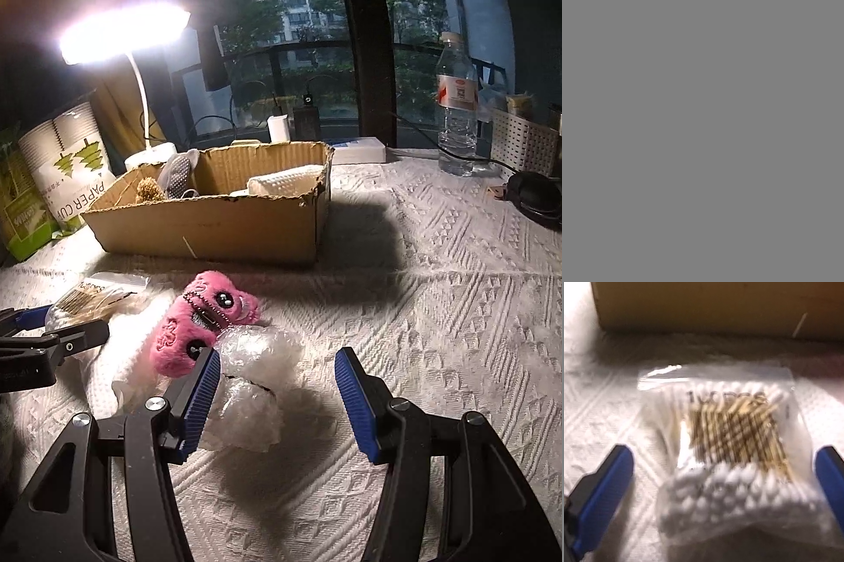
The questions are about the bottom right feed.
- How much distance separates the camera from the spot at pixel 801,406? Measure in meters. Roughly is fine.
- approximately 0.15 meters
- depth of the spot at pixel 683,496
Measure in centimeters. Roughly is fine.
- approximately 9 centimeters
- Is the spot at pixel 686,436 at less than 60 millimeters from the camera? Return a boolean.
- false
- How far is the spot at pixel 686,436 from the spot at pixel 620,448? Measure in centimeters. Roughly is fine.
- approximately 3 centimeters
